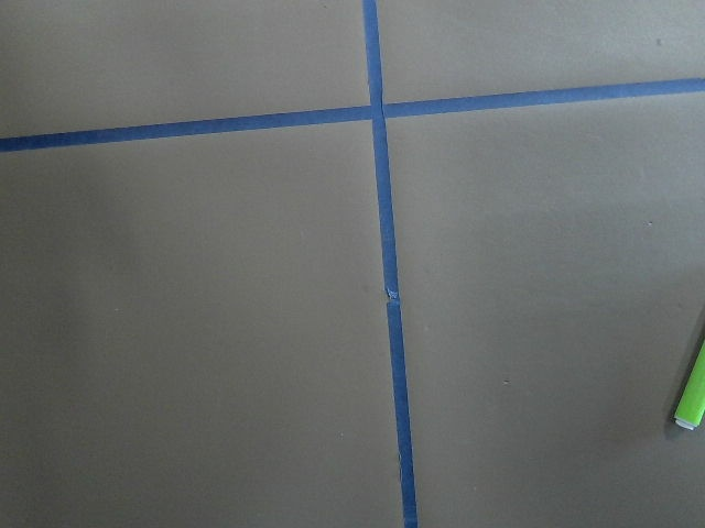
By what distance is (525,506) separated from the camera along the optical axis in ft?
1.23

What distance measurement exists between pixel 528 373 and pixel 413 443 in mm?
98

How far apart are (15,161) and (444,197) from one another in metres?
0.32

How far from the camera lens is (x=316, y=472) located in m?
0.38

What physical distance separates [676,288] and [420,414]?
0.21 meters

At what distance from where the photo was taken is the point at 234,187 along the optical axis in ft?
1.23

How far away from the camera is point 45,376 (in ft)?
1.25

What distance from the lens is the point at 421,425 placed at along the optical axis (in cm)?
37.5

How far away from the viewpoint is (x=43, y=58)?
37.3 cm

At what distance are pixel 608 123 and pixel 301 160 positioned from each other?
222 mm

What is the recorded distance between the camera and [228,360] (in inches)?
14.84

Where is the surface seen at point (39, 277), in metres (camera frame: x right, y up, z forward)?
(-0.232, -0.008, 0.378)

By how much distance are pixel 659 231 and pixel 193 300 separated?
34.1 cm

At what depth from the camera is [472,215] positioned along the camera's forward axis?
371 mm

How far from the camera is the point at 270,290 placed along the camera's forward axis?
0.38 meters

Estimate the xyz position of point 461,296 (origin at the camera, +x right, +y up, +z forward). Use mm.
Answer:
(78, -21, 372)

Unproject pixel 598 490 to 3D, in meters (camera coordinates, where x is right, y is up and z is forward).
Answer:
(0.180, -0.164, 0.374)

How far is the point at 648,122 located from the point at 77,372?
45.4cm
